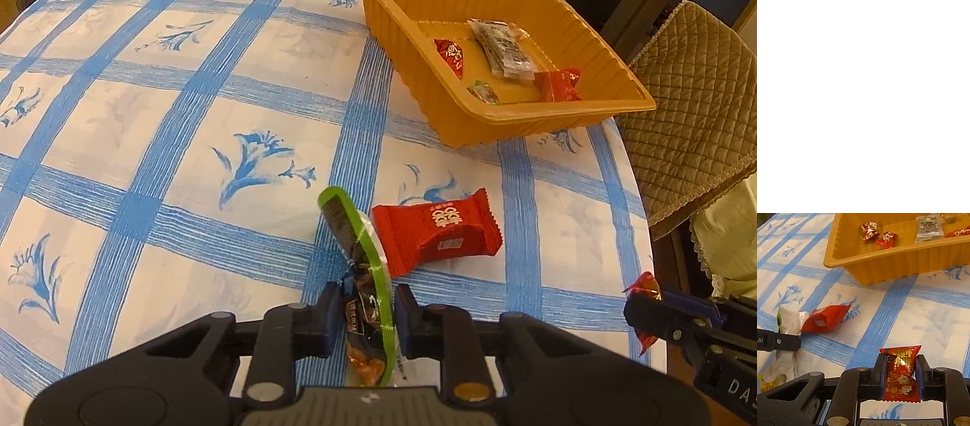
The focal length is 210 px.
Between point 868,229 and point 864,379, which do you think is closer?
point 864,379

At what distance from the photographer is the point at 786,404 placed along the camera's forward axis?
0.222ft

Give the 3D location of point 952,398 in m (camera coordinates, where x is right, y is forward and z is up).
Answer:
(0.030, 0.068, -0.028)

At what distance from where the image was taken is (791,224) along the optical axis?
56.3 centimetres

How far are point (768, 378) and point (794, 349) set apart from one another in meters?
0.049

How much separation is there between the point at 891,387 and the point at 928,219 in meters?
0.317

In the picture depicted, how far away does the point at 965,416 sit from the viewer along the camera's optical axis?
2.23 inches

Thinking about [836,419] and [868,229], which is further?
[868,229]

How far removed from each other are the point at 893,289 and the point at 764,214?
152.9 cm

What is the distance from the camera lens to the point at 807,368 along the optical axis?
0.254 metres

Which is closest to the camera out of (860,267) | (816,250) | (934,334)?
(934,334)

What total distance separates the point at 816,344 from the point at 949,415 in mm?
230

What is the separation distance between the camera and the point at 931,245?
0.224m

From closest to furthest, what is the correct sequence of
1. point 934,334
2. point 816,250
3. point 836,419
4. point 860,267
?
1. point 836,419
2. point 934,334
3. point 860,267
4. point 816,250

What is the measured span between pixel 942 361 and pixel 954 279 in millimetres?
123

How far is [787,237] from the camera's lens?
0.511 meters

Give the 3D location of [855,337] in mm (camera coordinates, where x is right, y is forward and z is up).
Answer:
(-9, 261, -21)

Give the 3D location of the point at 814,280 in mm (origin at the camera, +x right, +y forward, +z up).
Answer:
(-84, 354, 64)

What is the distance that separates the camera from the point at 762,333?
19.7cm

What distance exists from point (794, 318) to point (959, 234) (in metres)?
0.264

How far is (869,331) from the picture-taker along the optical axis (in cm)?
26.0

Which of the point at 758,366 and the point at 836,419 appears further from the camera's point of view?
the point at 758,366

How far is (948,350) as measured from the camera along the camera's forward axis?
21.4 cm
